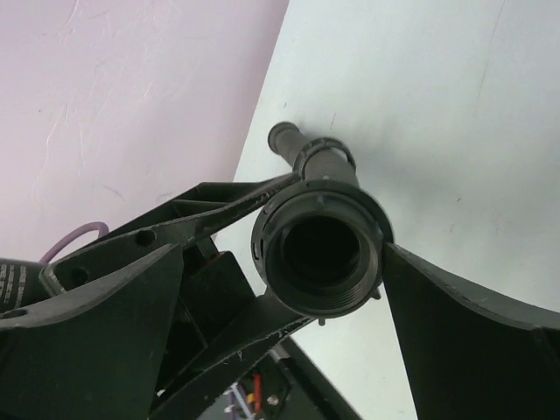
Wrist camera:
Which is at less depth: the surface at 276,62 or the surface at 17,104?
The surface at 17,104.
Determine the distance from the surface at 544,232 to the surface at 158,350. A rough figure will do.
Around 12 inches.
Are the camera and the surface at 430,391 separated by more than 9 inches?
No.
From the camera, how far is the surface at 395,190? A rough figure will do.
Around 16 inches.
